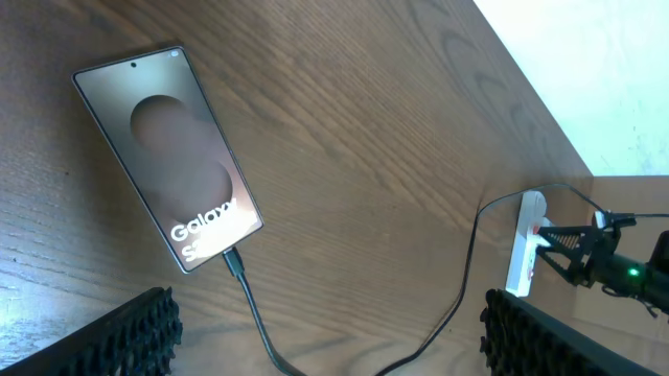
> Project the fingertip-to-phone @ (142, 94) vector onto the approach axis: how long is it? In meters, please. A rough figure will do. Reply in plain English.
To be level with the phone, the gripper must still advance 0.18 meters.
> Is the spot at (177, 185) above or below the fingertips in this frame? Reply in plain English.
In the frame, the spot at (177, 185) is above the fingertips.
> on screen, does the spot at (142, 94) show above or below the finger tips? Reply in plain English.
In the picture, the spot at (142, 94) is above the finger tips.
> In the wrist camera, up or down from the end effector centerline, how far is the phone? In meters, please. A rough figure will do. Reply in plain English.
Viewed through the wrist-mounted camera, the phone is displaced vertically from the gripper's boresight by 0.03 meters up.
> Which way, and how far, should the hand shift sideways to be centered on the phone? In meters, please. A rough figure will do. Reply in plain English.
I need to move sideways to line up with the phone, and the move is 0.14 meters to the left.
